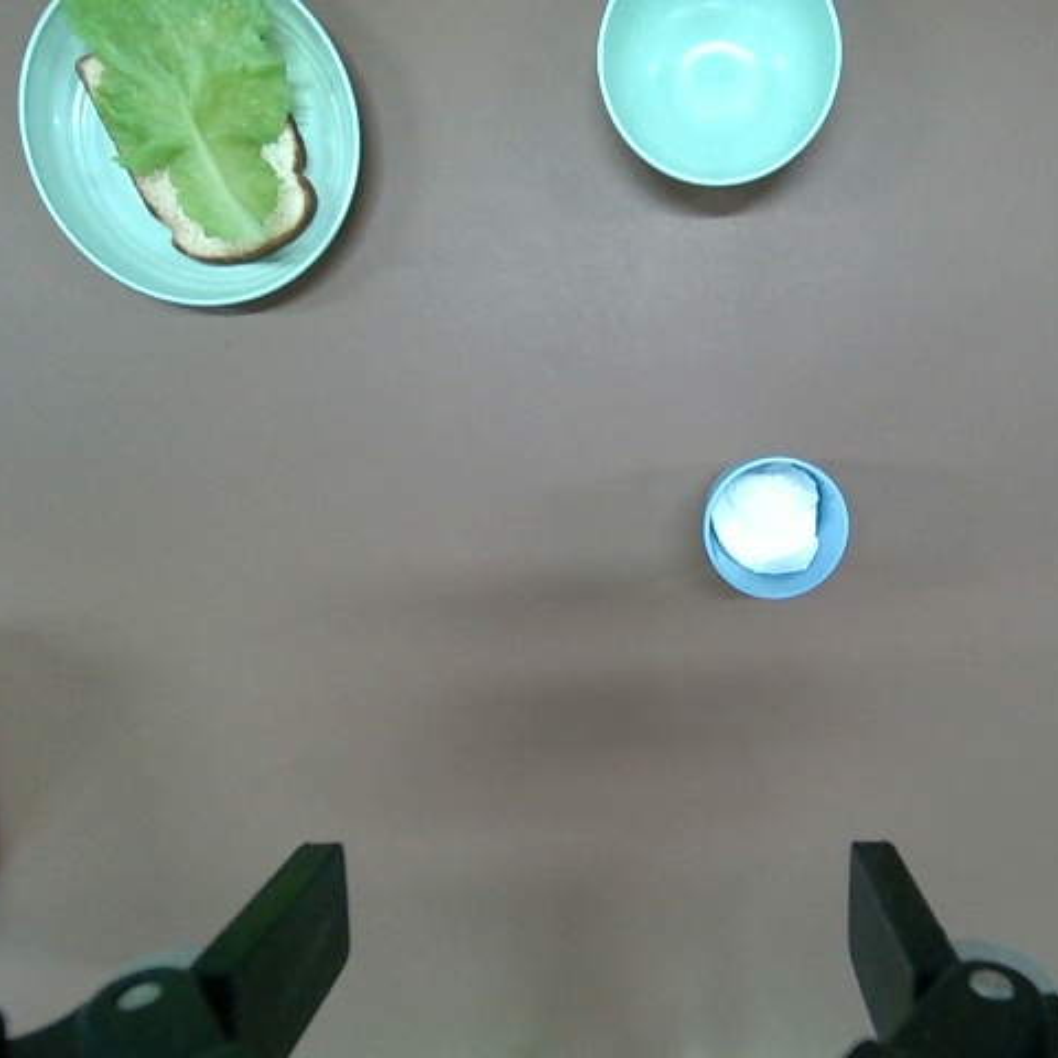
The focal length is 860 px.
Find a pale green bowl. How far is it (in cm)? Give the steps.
Pixel: (719, 89)
Edges: (602, 92), (834, 92)
Span in the image = 834 - 602 = 232 px
Actual span ~ 13.1 cm
Distance = focal length * actual span / span in the image = 860 * 13.1 / 232 = 48.6 cm
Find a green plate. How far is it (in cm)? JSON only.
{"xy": [91, 199], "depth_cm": 51.9}
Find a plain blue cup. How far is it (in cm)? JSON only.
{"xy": [768, 585], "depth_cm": 52.4}
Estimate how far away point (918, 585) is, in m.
0.58
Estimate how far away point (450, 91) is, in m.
0.52
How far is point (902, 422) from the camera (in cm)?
55.8
